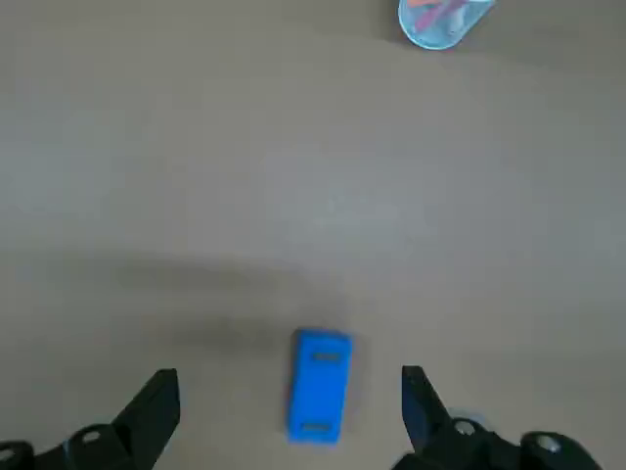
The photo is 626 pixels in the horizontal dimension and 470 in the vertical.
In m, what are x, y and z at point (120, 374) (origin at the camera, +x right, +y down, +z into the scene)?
(-0.204, 0.146, 0.397)

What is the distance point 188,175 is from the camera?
40.0 centimetres

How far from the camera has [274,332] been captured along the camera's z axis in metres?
0.406

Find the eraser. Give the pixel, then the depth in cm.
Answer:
(319, 386), 37.7 cm

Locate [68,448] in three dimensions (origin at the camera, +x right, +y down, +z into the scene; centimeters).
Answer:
(-6.0, 5.2, 9.2)

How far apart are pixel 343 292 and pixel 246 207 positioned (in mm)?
138

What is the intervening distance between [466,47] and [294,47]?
189mm

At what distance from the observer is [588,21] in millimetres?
424

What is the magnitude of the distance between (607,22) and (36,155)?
25.19 inches

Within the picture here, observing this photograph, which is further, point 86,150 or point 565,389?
point 565,389

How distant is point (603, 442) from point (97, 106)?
26.35 inches

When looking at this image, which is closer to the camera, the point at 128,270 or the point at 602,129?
the point at 128,270

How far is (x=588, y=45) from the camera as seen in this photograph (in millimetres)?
424

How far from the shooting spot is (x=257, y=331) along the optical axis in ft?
1.330

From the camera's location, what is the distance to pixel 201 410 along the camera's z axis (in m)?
0.402

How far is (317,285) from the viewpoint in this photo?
0.409m

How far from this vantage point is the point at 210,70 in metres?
0.401
